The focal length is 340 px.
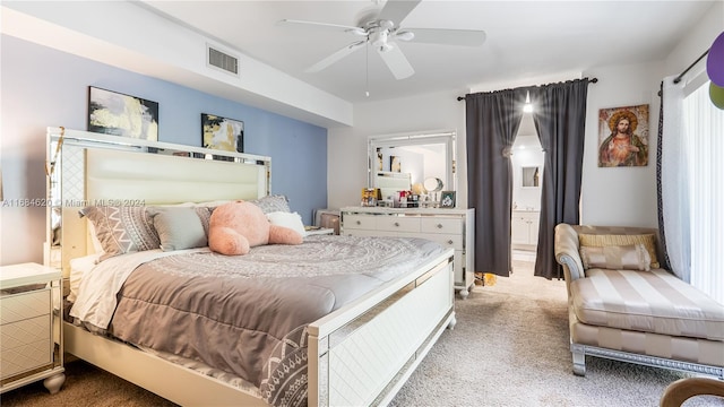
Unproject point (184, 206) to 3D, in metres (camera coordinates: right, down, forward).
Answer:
(-1.38, 0.02, 2.69)

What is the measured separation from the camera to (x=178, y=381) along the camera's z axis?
5.25 feet

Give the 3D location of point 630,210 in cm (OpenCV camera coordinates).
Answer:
(271, 7, 348)

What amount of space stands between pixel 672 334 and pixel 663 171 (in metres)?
1.51

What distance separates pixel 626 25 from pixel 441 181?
2.30 metres

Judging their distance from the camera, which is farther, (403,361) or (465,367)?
(465,367)

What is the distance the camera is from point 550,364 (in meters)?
2.28

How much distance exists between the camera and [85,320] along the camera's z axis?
1961 mm

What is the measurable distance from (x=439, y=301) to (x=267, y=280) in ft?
4.77

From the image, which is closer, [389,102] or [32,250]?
[32,250]

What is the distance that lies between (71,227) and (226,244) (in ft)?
3.46

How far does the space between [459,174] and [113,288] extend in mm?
3635

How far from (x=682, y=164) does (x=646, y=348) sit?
160 centimetres

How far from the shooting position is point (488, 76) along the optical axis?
3.78 metres

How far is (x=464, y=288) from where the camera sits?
374cm

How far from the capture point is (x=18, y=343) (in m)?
1.85

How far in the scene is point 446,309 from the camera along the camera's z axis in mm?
2695

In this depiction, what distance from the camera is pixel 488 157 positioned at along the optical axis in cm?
405

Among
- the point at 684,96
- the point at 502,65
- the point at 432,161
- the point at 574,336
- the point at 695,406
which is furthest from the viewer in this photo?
the point at 432,161

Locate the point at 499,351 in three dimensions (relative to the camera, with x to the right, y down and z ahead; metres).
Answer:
(0.99, 1.07, 2.49)

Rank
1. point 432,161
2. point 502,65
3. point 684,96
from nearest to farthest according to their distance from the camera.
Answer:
point 684,96
point 502,65
point 432,161

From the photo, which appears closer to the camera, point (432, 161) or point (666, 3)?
point (666, 3)

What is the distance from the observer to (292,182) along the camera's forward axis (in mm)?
4449
